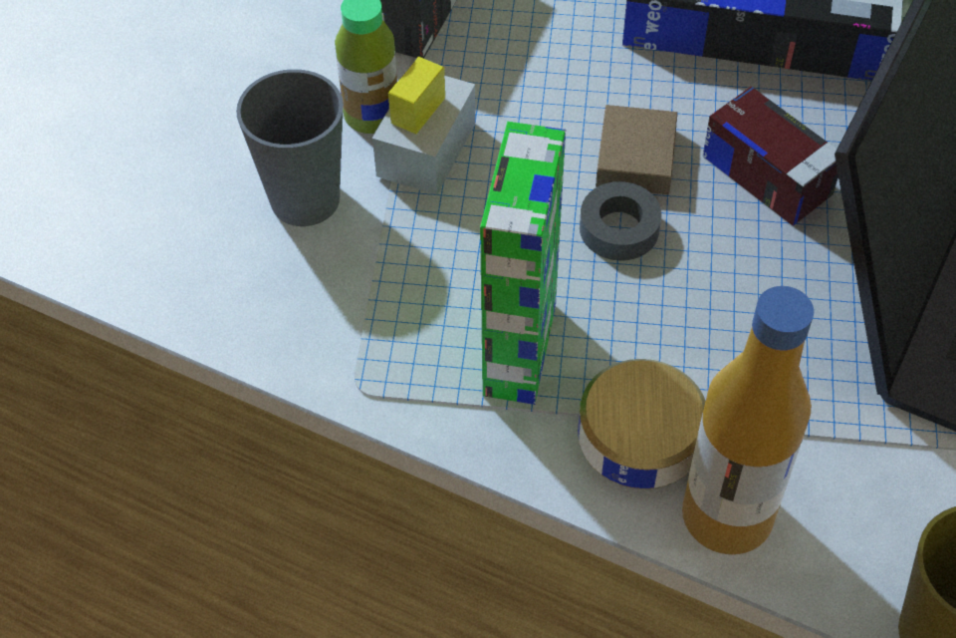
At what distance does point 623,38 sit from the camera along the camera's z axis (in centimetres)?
119.3

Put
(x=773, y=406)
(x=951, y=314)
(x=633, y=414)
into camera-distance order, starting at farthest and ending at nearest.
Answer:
1. (x=951, y=314)
2. (x=633, y=414)
3. (x=773, y=406)

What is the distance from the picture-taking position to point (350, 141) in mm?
1147

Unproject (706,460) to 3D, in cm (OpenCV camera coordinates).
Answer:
(13.7, 8.4, 87.1)

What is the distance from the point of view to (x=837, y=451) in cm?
98.3

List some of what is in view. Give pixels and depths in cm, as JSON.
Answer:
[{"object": "bottle", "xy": [751, 430], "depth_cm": 82.1}, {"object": "block", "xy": [429, 145], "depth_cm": 108.2}]

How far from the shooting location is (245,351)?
103.4 centimetres

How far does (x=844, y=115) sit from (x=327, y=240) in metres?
0.421

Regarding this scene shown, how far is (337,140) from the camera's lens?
1.037m

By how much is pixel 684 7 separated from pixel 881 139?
1.021ft

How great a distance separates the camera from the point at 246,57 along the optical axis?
1.201m

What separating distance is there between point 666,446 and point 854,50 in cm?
40.1

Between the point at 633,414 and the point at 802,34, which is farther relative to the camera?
the point at 802,34

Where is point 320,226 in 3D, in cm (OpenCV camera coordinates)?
(-11.9, -6.9, 109.8)

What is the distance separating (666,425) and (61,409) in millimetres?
983

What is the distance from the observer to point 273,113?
1072 millimetres

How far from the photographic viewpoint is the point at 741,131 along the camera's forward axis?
3.550 ft

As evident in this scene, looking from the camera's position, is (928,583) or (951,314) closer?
(928,583)
